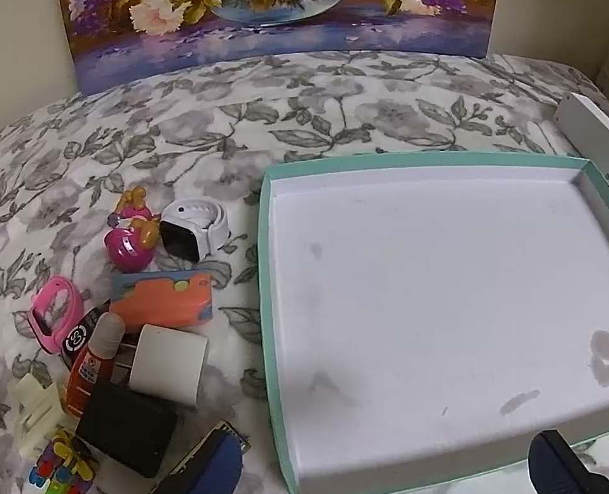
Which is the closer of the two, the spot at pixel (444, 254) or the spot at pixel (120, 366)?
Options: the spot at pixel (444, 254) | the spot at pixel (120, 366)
the spot at pixel (120, 366)
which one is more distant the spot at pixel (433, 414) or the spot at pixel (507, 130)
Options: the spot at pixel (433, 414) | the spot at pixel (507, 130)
the spot at pixel (507, 130)
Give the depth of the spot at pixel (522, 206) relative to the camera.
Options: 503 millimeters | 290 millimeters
290 millimeters
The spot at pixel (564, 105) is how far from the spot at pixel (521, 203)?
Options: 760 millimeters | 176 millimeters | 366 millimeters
176 millimeters
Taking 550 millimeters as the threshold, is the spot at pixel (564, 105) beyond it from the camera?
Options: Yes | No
No
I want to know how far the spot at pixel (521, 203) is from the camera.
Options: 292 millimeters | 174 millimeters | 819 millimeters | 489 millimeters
292 millimeters
